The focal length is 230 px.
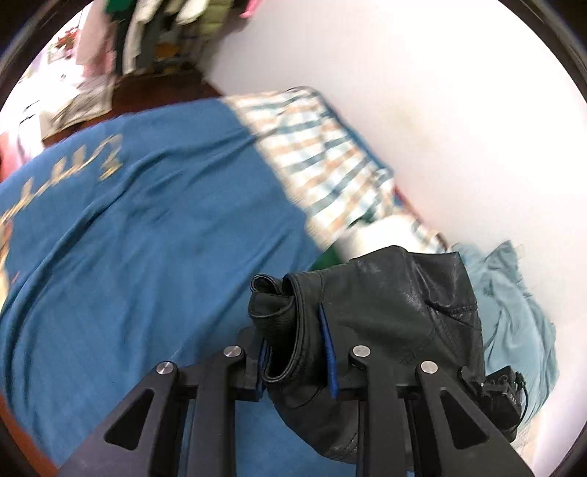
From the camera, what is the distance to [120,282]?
9.56 inches

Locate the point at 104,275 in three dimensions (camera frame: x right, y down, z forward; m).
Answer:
(-0.268, 0.037, 0.230)

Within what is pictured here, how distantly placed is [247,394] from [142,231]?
1.065ft

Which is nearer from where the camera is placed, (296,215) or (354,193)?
(296,215)

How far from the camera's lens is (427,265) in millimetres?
213

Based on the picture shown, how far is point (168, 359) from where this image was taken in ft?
0.79

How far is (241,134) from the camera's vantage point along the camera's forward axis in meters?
0.50

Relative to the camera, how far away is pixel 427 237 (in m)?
0.79

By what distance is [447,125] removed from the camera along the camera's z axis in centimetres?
70.3

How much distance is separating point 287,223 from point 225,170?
173mm

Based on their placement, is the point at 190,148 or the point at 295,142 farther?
the point at 295,142

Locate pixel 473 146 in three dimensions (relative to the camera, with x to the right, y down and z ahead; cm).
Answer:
(78.6, -45.0, 67.1)

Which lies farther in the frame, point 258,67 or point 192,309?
point 258,67

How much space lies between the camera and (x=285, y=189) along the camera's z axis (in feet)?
1.67

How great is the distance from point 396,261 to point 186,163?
0.40 metres

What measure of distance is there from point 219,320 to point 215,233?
0.15 m

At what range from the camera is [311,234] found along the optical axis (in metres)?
0.50

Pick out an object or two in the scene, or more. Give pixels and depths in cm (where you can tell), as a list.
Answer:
- light blue garment (514,293)
- checked cloth (323,161): 65.9 cm
- blue striped quilt (146,239): 29.1 cm
- black leather jacket (385,315): 16.4 cm
- white wall (440,91): 63.4 cm
